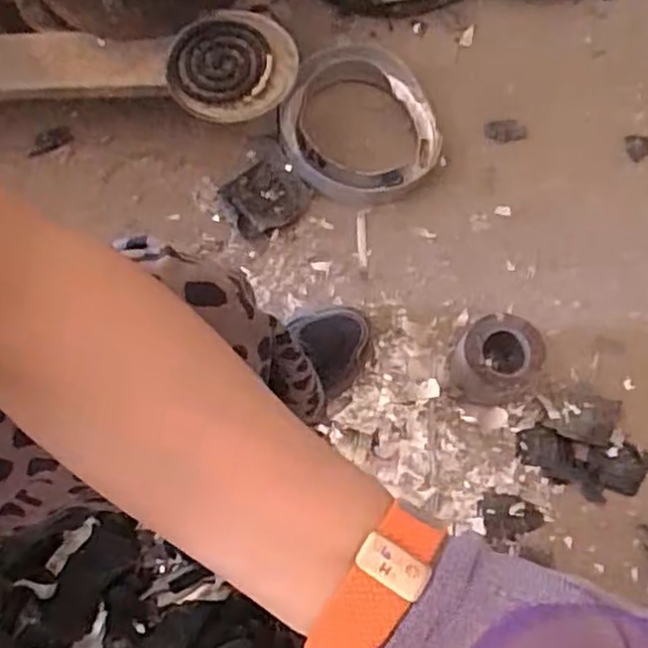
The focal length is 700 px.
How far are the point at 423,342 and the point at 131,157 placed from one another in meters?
0.433

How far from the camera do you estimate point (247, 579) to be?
0.834ft

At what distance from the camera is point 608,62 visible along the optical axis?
943mm

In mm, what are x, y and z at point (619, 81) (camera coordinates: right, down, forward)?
(388, -317, 937)

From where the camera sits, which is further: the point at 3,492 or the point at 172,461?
the point at 3,492

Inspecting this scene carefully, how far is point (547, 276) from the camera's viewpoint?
866 millimetres

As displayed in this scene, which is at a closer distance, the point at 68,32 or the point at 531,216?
the point at 68,32

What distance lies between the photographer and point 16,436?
327mm

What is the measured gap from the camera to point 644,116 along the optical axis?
0.928 meters

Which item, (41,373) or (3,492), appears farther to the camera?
(3,492)

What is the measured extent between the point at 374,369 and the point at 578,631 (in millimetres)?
579

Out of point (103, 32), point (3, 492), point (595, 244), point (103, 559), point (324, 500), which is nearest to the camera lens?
point (324, 500)

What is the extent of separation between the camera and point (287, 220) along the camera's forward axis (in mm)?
851

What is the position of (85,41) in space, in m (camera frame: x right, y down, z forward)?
(-0.263, -0.311, 0.775)

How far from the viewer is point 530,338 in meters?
0.758

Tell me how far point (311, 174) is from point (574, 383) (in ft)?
1.316

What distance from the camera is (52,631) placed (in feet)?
2.229

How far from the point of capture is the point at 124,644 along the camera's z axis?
688 millimetres

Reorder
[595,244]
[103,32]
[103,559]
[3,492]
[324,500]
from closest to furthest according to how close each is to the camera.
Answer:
[324,500] → [3,492] → [103,559] → [103,32] → [595,244]

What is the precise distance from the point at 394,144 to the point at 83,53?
38.6 cm

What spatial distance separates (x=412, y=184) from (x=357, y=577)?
26.82 inches

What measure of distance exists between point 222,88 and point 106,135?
0.199 m

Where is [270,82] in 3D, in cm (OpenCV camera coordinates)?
(-5.9, -26.4, 77.4)
